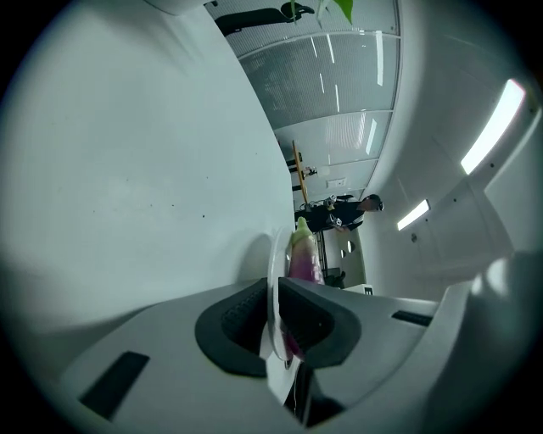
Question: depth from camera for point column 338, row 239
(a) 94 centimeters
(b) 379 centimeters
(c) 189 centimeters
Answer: b

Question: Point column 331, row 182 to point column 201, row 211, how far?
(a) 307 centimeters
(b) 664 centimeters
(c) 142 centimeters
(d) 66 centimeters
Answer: a

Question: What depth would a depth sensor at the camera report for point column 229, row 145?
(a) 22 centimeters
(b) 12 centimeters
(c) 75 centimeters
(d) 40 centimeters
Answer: b

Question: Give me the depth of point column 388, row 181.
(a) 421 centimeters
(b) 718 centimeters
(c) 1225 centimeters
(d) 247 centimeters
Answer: d

